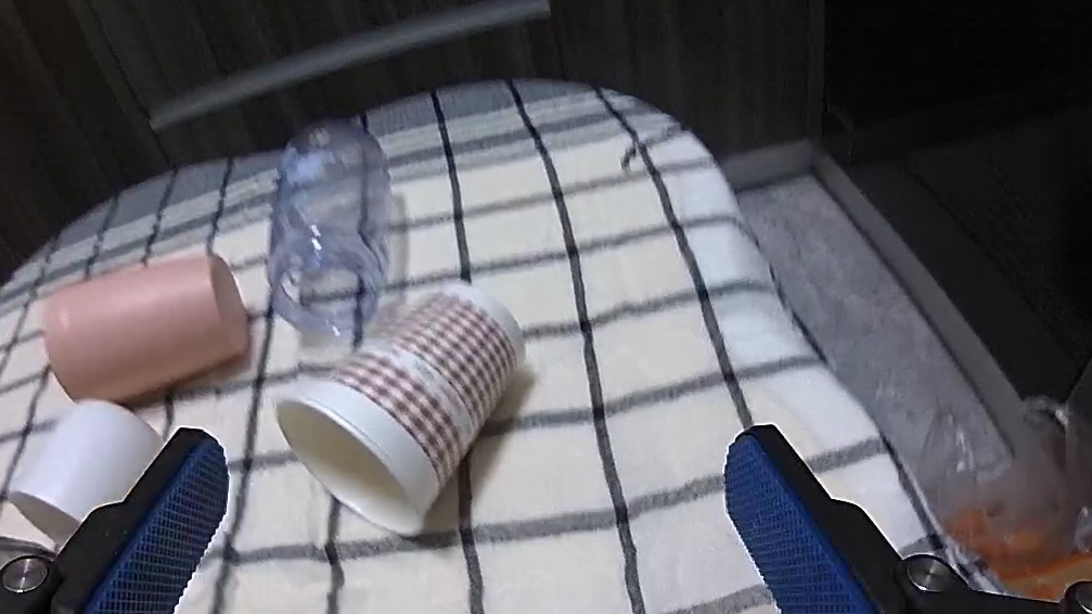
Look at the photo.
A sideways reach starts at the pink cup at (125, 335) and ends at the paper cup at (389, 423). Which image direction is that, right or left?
Right
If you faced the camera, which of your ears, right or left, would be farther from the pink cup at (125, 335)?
Left
